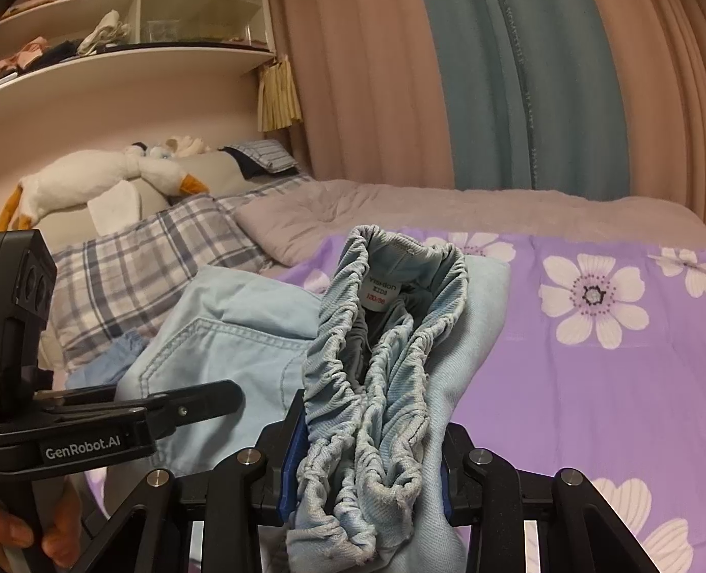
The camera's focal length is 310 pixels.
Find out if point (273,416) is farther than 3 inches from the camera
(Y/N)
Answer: Y
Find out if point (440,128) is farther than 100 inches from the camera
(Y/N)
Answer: N
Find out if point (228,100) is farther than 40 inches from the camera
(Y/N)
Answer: Y
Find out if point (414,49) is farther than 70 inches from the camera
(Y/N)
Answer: N
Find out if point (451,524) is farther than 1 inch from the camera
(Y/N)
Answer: Y
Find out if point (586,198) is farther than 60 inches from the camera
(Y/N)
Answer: N
